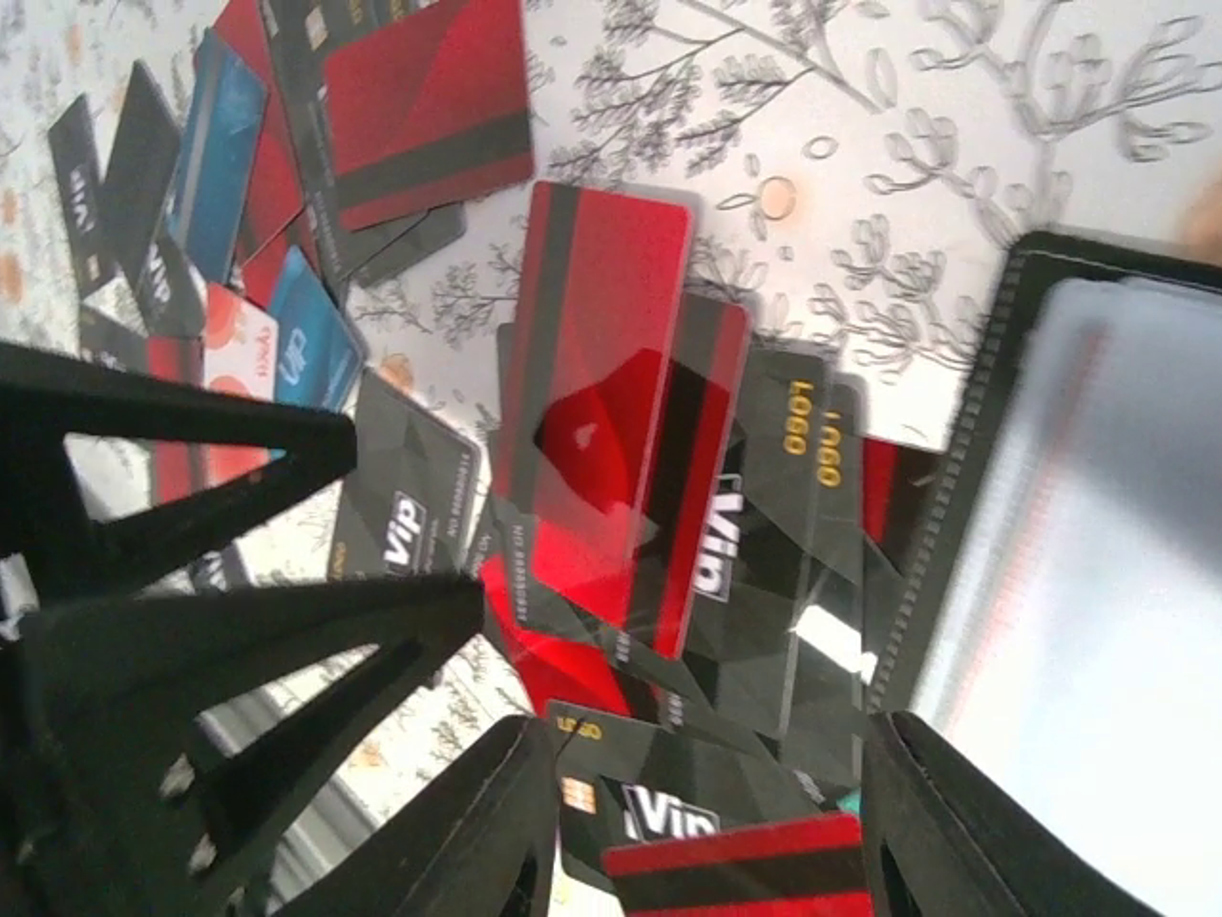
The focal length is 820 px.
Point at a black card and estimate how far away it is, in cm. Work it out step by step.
Position in the image: (762, 505)
Opposite edges: (731, 717), (783, 346)
Apparent span = sqrt((783 - 731)^2 + (717 - 346)^2) = 375 px
Real span ≈ 8.6 cm
Depth = focal length * real span / apparent span = 820 * 8.6 / 375 = 18.8 cm
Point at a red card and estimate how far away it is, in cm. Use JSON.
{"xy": [426, 81], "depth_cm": 23.2}
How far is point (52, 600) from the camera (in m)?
0.18
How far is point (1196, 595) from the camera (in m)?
0.12
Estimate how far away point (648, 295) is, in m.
0.19
